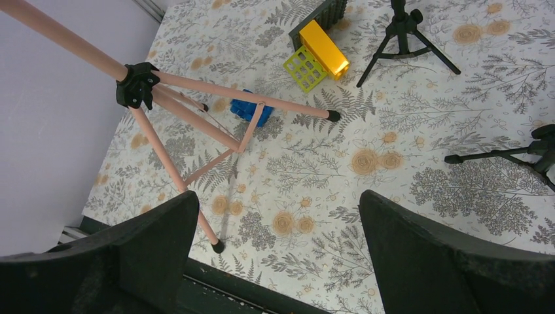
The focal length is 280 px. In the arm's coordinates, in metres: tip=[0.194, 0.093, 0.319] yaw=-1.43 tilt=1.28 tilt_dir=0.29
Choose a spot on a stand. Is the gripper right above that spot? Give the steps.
Stand: at (137, 78)
Where the gripper would land: (380, 242)
Error right in the picture ≈ -0.208 m
Error up in the picture ≈ 0.174 m
Picture right, in the arm's axes = (cos(yaw), sin(yaw)) = (cos(-1.43), sin(-1.43)) = (0.140, -0.990)
Picture up, in the arm's axes = (-sin(yaw), cos(yaw)) = (0.990, 0.140)
Move = error right · picture right + error up · picture up = -0.208 · (0.140, -0.990) + 0.174 · (0.990, 0.140) = (0.143, 0.230) m
Goal = tip + move = (0.194, 0.093) + (0.143, 0.230) = (0.337, 0.323) m
Distance to move = √(0.143² + 0.230²) = 0.271 m
Lined up (within 0.02 m)? 0.271 ≥ 0.02, so no
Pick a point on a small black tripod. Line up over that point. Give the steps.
Small black tripod: at (403, 24)
Where the gripper would land: (380, 242)
Error right in the picture ≈ 0.085 m
Error up in the picture ≈ 0.297 m
Picture right, in the arm's axes = (cos(yaw), sin(yaw)) = (cos(-1.43), sin(-1.43)) = (0.140, -0.990)
Picture up, in the arm's axes = (-sin(yaw), cos(yaw)) = (0.990, 0.140)
Move = error right · picture right + error up · picture up = 0.085 · (0.140, -0.990) + 0.297 · (0.990, 0.140) = (0.306, -0.043) m
Goal = tip + move = (0.194, 0.093) + (0.306, -0.043) = (0.500, 0.050) m
Distance to move = √(0.306² + (-0.043)²) = 0.309 m
Lined up already (within 0.02 m)? 0.309 ≥ 0.02, so no
